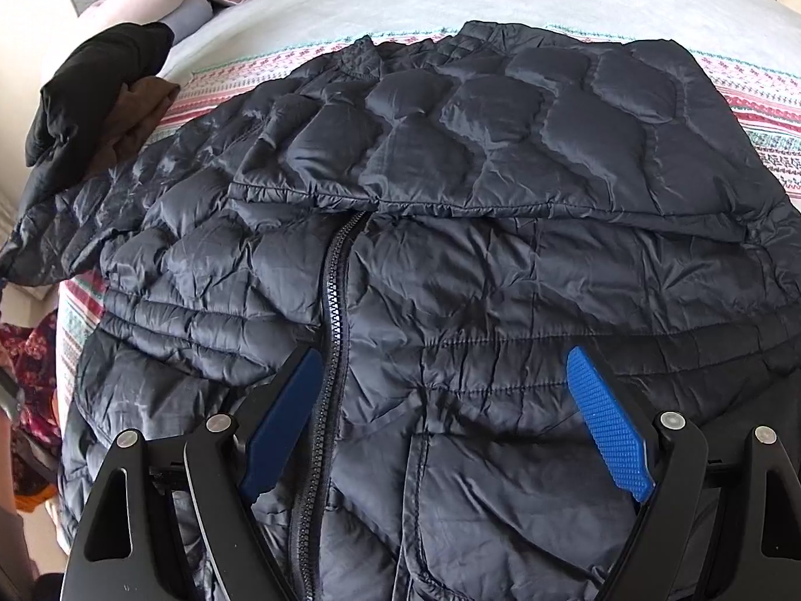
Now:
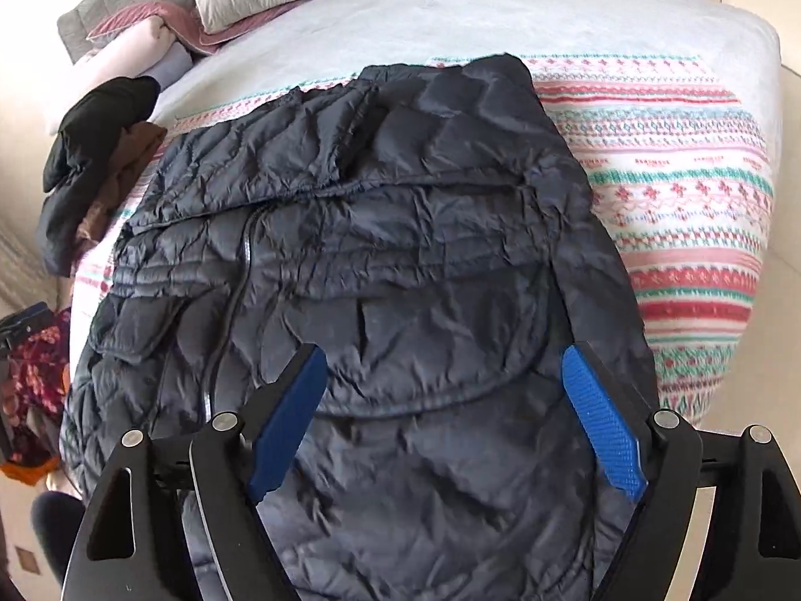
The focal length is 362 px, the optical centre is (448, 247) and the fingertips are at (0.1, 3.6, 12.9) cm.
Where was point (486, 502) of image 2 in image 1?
out of view
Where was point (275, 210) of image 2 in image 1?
[378, 235]
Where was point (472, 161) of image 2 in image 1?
[709, 203]
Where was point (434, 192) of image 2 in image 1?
[662, 245]
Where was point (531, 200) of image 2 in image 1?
[771, 270]
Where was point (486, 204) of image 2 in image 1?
[732, 273]
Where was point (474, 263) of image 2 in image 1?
[733, 367]
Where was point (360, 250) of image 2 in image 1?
[571, 340]
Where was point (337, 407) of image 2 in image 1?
out of view
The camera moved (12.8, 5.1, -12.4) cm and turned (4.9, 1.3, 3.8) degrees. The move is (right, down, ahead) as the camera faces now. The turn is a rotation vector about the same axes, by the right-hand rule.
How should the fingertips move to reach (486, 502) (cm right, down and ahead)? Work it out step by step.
In image 1: out of view, so can't triangulate
Depth by eye ≈ 14.3 cm
Right of the camera ≈ 1.9 cm
Down from the camera ≈ 12.3 cm
Offset = (right, down, depth) − fingertips = (1.9, 12.3, 14.3) − (0.1, 3.6, 12.9) = (1.8, 8.7, 1.4) cm
Between the fingers? no
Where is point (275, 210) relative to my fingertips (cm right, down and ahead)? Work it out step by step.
In image 1: (378, 235)
Lens distortion: too large to triangulate
Depth by eye ≈ 32.4 cm
Right of the camera ≈ -16.9 cm
Down from the camera ≈ -3.6 cm
Offset = (right, down, depth) − fingertips = (-16.9, -3.6, 32.4) − (0.1, 3.6, 12.9) = (-17.0, -7.2, 19.5) cm
Between the fingers? no
